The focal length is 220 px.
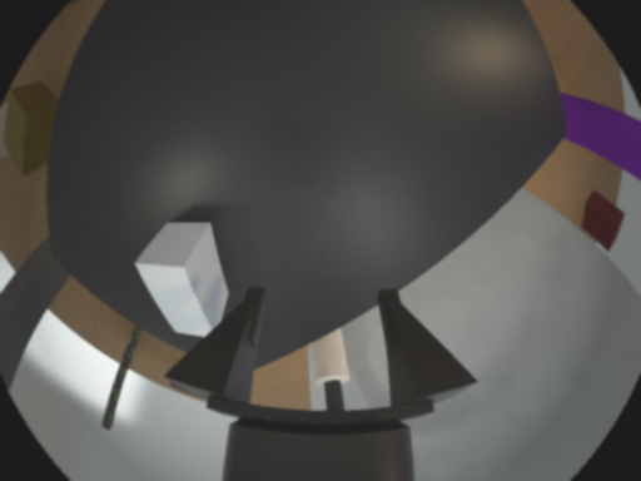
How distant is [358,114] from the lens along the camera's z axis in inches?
6.55

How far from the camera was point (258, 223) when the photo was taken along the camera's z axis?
22.1 centimetres

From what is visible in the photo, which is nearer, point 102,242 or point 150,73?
point 150,73

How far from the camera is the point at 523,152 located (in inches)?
7.26

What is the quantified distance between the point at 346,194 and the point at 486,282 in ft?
1.499

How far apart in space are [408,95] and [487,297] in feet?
1.561

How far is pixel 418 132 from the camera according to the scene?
177mm

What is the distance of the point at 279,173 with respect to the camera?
193 mm

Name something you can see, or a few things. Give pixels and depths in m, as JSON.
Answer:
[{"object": "block", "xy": [185, 277], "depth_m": 0.159}]

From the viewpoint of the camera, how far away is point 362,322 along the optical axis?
0.639m

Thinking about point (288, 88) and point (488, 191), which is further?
point (488, 191)

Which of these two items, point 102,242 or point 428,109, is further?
point 102,242

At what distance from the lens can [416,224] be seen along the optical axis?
9.40 inches

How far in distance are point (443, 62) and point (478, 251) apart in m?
0.501

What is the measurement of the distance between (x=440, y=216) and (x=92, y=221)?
48.2 cm

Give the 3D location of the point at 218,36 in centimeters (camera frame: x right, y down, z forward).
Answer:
(-8.7, -17.4, 11.0)

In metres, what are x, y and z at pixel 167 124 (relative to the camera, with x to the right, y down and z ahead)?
(-0.147, -0.111, 0.148)

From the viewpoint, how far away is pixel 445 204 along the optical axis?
8.89 inches
